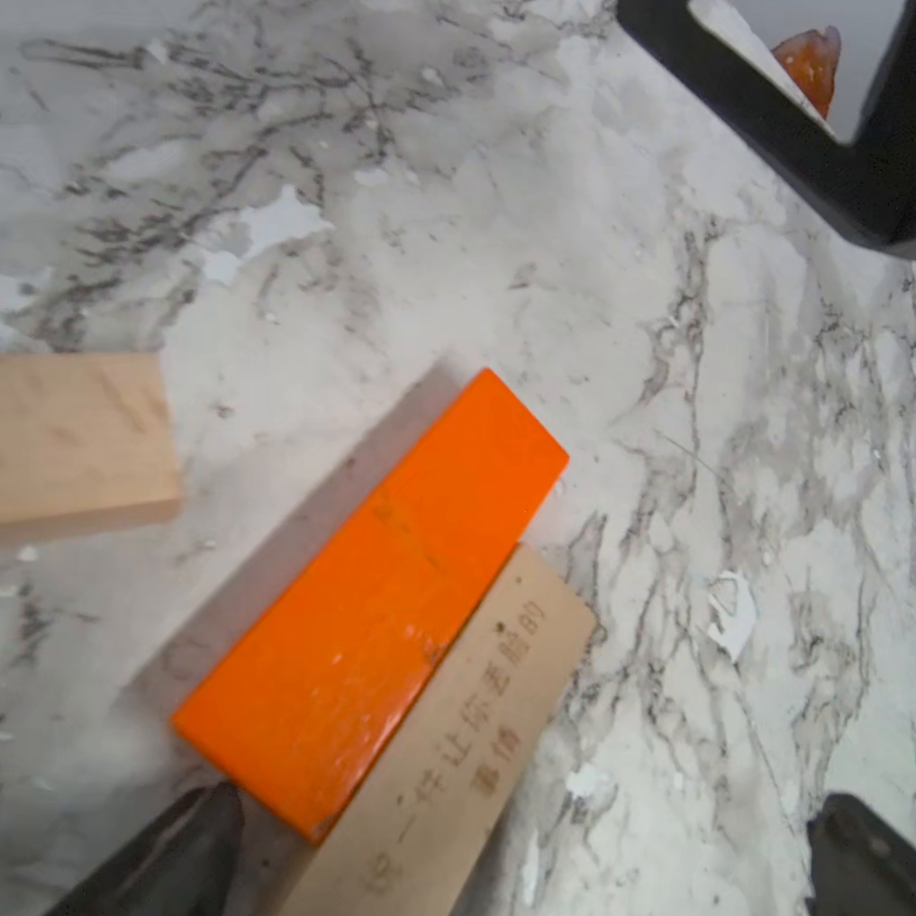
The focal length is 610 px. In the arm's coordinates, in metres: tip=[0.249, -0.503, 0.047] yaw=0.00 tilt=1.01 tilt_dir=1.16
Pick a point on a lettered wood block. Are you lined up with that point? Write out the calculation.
Lettered wood block: pixel (456, 792)
Going straight down, the gripper lands at: (461, 809)
Gap right in the image ≈ -0.002 m
Gap up in the image ≈ 0.003 m
Image right, in the arm's axes = (cos(yaw), sin(yaw)) = (cos(0.00), sin(0.00)) = (1.000, 0.000)
Image up, in the arm's axes = (-sin(yaw), cos(yaw)) = (0.000, 1.000)
Move = gap right × image right + gap up × image up = -0.002 × (1.000, 0.000) + 0.003 × (0.000, 1.000) = (-0.002, 0.003) m
Goal = tip + move = (0.249, -0.503) + (-0.002, 0.003) = (0.247, -0.500) m
Distance to move = √((-0.002)² + 0.003²) = 0.004 m
Lined up (within 0.02 m)? 0.004 < 0.02, so yes
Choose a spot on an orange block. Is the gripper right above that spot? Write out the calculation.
Orange block: pixel (380, 605)
Going straight down, the gripper lands at: (461, 809)
Gap right in the image ≈ -0.019 m
Gap up in the image ≈ 0.032 m
Image right, in the arm's axes = (cos(yaw), sin(yaw)) = (cos(0.00), sin(0.00)) = (1.000, 0.000)
Image up, in the arm's axes = (-sin(yaw), cos(yaw)) = (0.000, 1.000)
Move = gap right × image right + gap up × image up = -0.019 × (1.000, 0.000) + 0.032 × (0.000, 1.000) = (-0.019, 0.032) m
Goal = tip + move = (0.249, -0.503) + (-0.019, 0.032) = (0.230, -0.471) m
Distance to move = √((-0.019)² + 0.032²) = 0.037 m
Lined up (within 0.02 m)? 0.037 ≥ 0.02, so no
